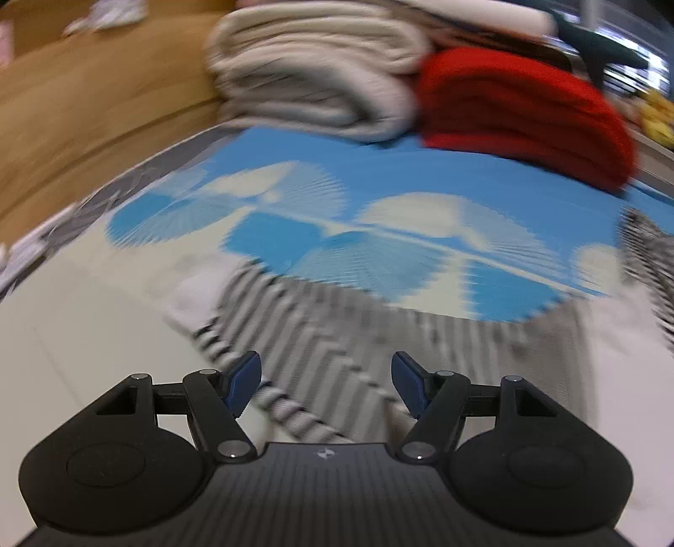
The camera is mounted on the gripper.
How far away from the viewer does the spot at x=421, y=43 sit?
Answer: About 0.533 meters.
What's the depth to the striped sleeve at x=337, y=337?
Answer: About 0.237 meters.
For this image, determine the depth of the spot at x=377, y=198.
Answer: About 0.444 meters.
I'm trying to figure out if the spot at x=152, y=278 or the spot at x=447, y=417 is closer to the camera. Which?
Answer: The spot at x=447, y=417.
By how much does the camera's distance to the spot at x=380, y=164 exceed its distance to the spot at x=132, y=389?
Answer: About 0.470 meters.
